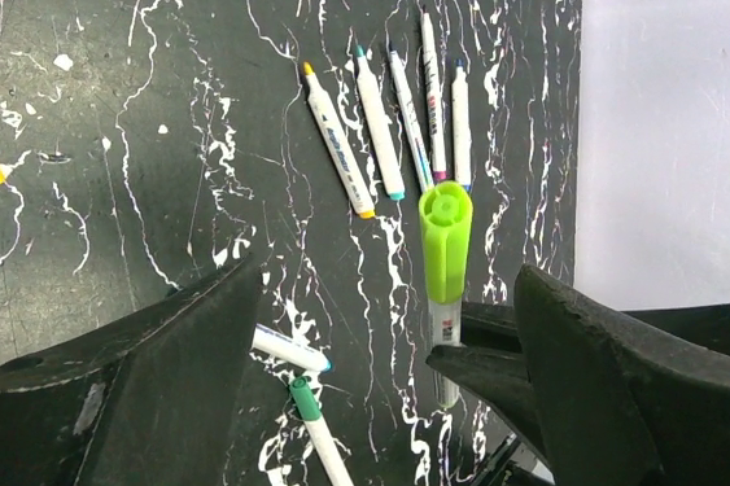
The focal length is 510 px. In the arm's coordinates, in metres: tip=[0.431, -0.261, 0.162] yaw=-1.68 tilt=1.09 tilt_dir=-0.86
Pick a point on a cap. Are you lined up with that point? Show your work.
Cap: at (445, 239)
Where the gripper would land, going straight down: (384, 270)
Gap right in the image ≈ -0.016 m, ignoring height (the point only appears right of the landing spot because of the viewpoint)
Gap up in the image ≈ 0.016 m
Image right, in the arm's axes = (cos(yaw), sin(yaw)) = (cos(-1.68), sin(-1.68)) = (-0.109, -0.994)
Image up, in the arm's axes = (-sin(yaw), cos(yaw)) = (0.994, -0.109)
Move = gap right * image right + gap up * image up = -0.016 * (-0.109, -0.994) + 0.016 * (0.994, -0.109) = (0.018, 0.014) m
Target = tip + move = (0.431, -0.261) + (0.018, 0.014) = (0.449, -0.247) m
Distance to move = sqrt(0.018^2 + 0.014^2) = 0.023 m
Lined up (within 0.02 m)? 0.023 >= 0.02, so no
